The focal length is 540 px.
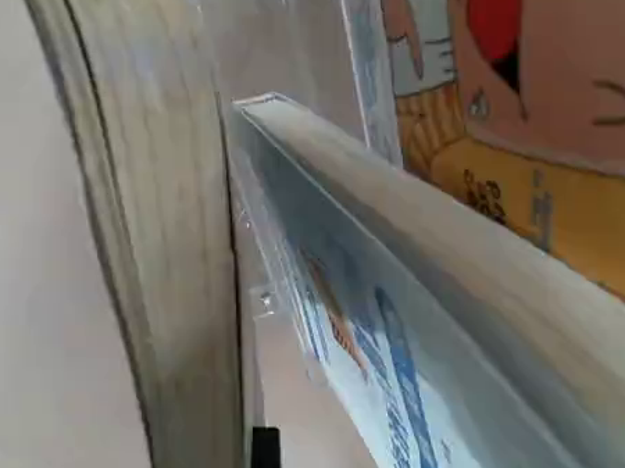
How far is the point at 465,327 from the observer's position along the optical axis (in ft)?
0.370

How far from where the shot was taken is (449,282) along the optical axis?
4.65 inches

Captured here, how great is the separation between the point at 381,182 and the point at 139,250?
94 mm

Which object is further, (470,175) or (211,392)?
(470,175)

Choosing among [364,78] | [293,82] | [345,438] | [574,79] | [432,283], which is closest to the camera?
[574,79]

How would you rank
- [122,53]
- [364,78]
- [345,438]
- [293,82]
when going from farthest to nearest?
[345,438], [293,82], [364,78], [122,53]

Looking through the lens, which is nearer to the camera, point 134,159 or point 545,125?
point 134,159

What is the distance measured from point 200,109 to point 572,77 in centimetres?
6.2

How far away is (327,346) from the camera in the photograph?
0.273 m

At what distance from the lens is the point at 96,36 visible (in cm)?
7.2

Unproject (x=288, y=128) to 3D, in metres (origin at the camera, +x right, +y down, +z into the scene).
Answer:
(-0.010, -0.041, 0.214)

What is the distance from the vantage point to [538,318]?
0.331ft

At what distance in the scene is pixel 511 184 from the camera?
4.77 inches

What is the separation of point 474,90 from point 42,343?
0.405 m

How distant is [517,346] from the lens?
0.099 m

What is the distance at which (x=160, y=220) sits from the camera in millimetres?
78

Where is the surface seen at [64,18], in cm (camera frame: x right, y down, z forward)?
(-3.3, -2.9, 7.0)

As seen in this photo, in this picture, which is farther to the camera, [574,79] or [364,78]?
[364,78]

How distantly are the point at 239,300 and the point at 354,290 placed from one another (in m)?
0.101

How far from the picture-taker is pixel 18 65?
0.313 meters

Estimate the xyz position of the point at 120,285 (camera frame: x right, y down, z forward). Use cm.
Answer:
(-2.9, 0.8, 7.8)

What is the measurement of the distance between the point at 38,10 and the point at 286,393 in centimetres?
45.2

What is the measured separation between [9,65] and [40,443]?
34.4 centimetres
